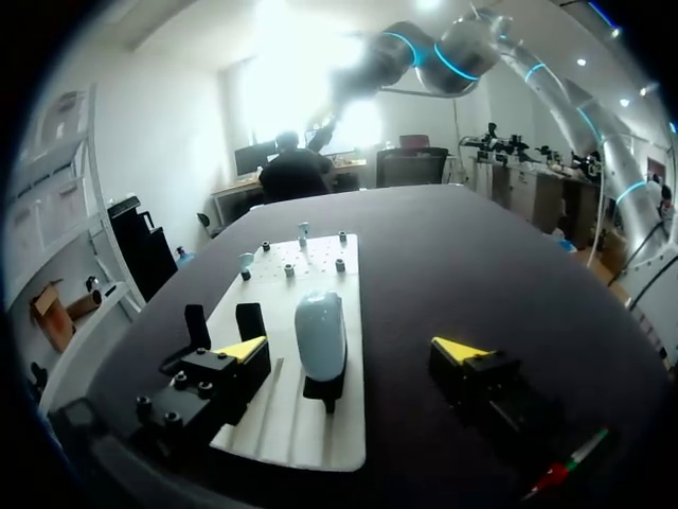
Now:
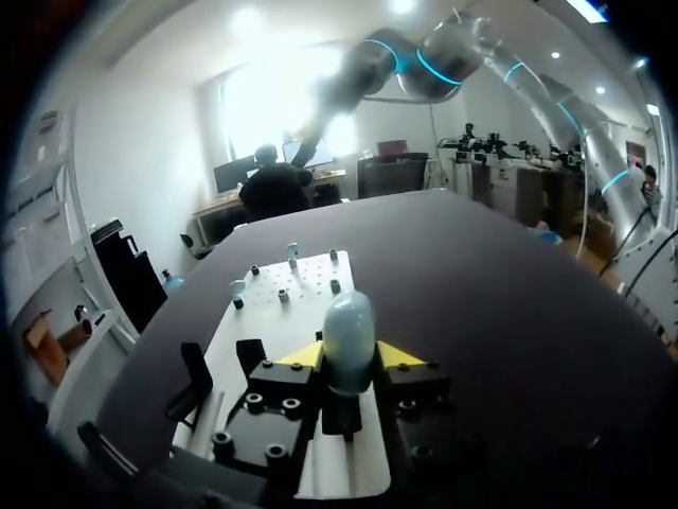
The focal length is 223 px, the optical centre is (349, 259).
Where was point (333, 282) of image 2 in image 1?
[338, 261]
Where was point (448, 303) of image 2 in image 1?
[448, 291]
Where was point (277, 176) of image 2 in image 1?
[296, 162]
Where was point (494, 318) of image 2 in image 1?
[492, 310]
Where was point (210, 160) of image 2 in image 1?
[231, 143]
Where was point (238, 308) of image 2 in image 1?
[245, 279]
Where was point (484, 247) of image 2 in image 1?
[492, 242]
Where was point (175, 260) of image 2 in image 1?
[191, 238]
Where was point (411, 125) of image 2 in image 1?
[434, 121]
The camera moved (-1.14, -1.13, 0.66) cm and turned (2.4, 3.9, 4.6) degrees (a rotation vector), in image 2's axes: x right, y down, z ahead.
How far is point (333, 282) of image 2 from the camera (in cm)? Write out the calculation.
Same point in image 1: (338, 261)
Lens distortion: small
Without the rotation = (338, 261) rotated by (-2.4, -3.9, -4.6) degrees = (323, 272)
Disparity in x = 323 − 333 = -10 px
Pixels from centre = 323 − 349 = -26 px
Depth = (focal length × move right − pixels from centre × move ahead) ÷ disparity = (223 × (-1.14) − (-26) × 0.66) ÷ (-10) = (-254.22 − (-17.16)) ÷ (-10) = -237.06 ÷ (-10) = 23.7 cm
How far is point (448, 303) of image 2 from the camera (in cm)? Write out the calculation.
Same point in image 1: (448, 291)
Lens distortion: too large to triangulate
Estimated depth ≈ 20.1 cm
